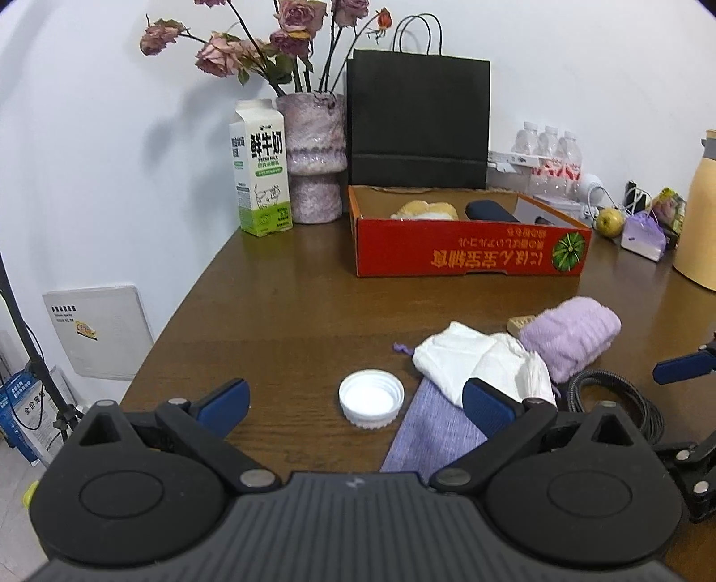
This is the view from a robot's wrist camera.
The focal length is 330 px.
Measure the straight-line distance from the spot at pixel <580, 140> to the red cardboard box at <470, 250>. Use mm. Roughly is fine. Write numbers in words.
Six hundred eleven millimetres.
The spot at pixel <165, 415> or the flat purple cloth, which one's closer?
The spot at pixel <165, 415>.
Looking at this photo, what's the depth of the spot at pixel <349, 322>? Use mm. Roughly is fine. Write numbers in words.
Three hundred eleven millimetres.
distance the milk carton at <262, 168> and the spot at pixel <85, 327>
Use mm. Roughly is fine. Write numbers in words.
Seven hundred ninety-nine millimetres.
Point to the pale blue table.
Not visible.
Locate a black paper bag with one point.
<418, 120>
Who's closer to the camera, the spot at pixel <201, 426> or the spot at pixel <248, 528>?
The spot at pixel <248, 528>.
